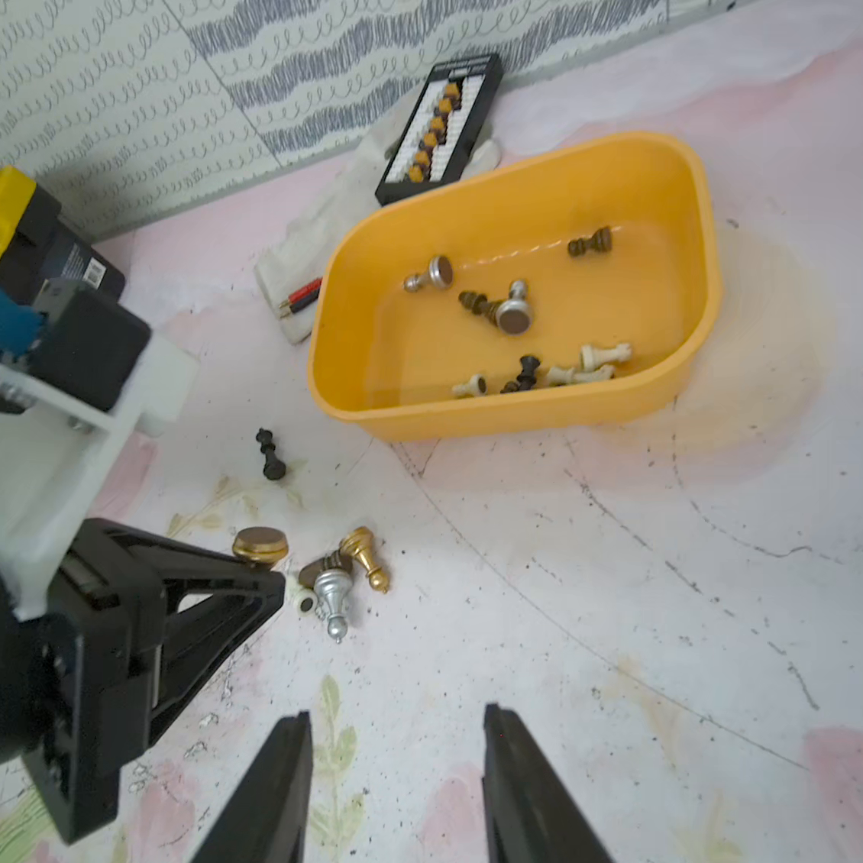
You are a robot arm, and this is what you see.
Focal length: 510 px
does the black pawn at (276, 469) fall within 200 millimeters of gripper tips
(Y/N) N
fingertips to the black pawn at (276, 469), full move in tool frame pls 91 millimeters left, 108 millimeters down, 295 millimeters forward
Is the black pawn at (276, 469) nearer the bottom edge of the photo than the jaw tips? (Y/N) N
